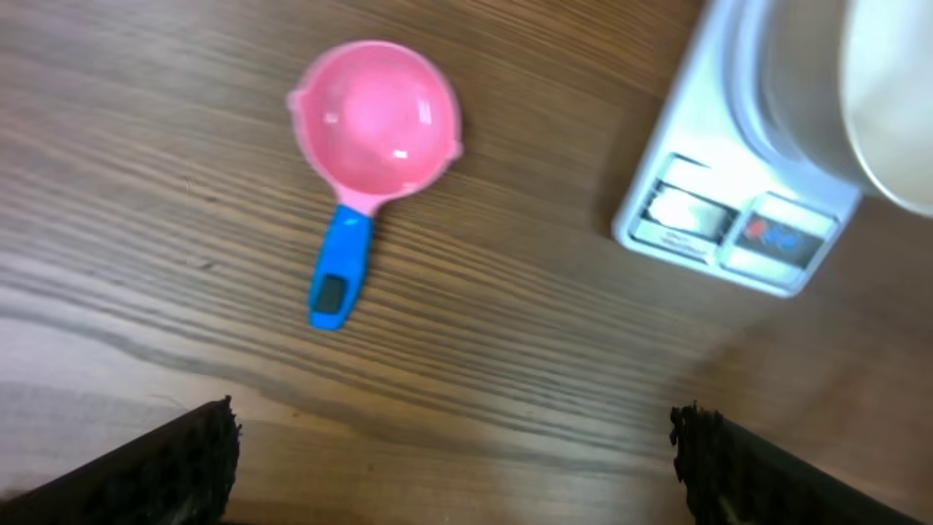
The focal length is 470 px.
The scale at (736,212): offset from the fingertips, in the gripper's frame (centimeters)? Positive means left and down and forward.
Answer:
-16.8, 2.7, 20.6
